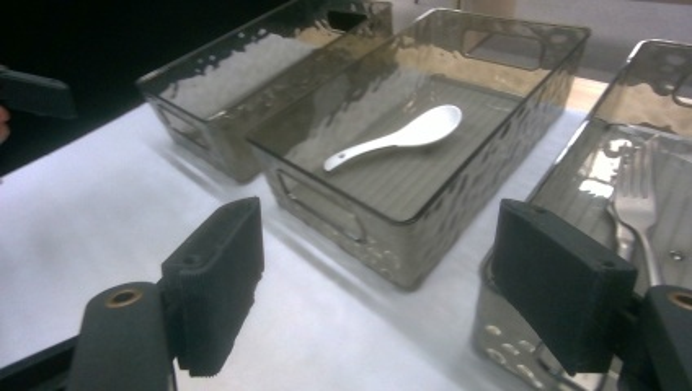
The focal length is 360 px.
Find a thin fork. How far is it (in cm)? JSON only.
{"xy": [635, 197], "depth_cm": 26.2}
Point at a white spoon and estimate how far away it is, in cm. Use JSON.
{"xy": [431, 126], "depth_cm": 33.0}
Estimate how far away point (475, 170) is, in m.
0.224
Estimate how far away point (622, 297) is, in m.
0.066
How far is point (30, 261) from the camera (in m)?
0.320
